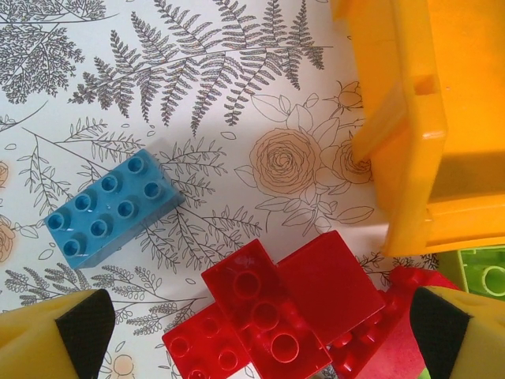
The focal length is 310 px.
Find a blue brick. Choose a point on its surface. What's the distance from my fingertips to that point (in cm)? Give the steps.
Where the fingertips would meet: pixel (261, 302), depth ≈ 9.4 cm
Blue brick: pixel (88, 228), depth ≈ 15.4 cm
Forward = object depth - fingertip depth = 15.4 - 9.4 = 6.0 cm
Right of the fingertips ≈ -8.6 cm
Down from the fingertips ≈ -1.5 cm
Distance = √(forward² + right² + down²) = √(6.0² + (-8.6)² + (-1.5)²) = 10.6 cm
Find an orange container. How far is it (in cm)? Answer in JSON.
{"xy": [430, 55], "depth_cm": 10.0}
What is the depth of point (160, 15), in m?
0.197
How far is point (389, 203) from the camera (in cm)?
15.5
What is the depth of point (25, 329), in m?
0.069
